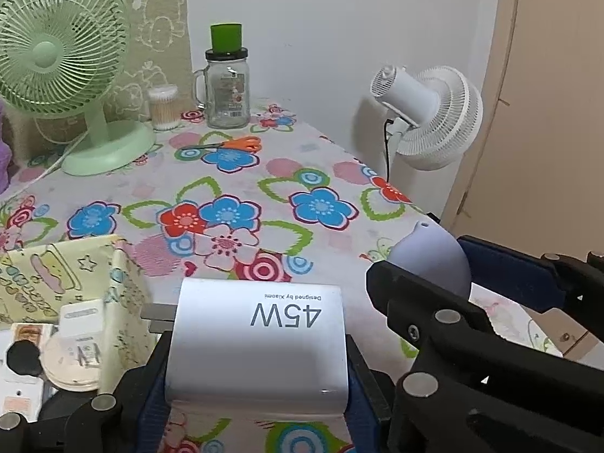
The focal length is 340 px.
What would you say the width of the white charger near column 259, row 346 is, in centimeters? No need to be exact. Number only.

5

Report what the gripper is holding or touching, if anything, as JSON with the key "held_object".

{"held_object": "white 45W charger"}

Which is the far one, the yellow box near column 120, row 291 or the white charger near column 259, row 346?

yellow box

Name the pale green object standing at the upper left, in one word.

fan

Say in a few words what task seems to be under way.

moving a white charger

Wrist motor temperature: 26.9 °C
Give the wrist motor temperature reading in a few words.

26.9 °C

